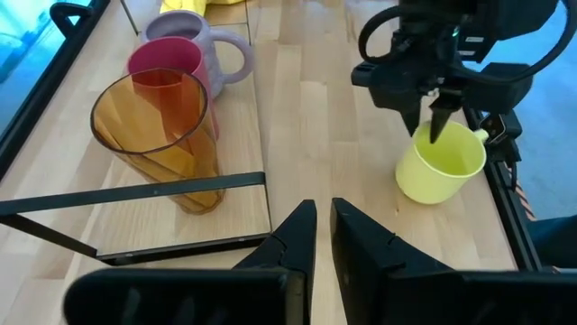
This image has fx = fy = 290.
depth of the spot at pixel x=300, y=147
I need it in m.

Roughly 0.457 m from the viewpoint.

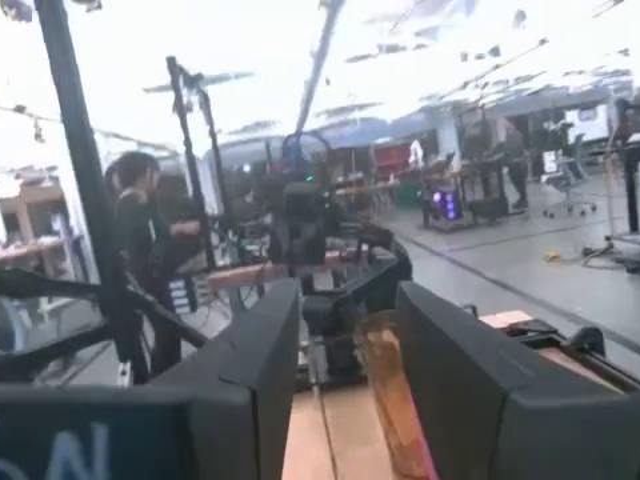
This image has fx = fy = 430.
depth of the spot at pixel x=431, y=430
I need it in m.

Roughly 0.084 m from the viewpoint.

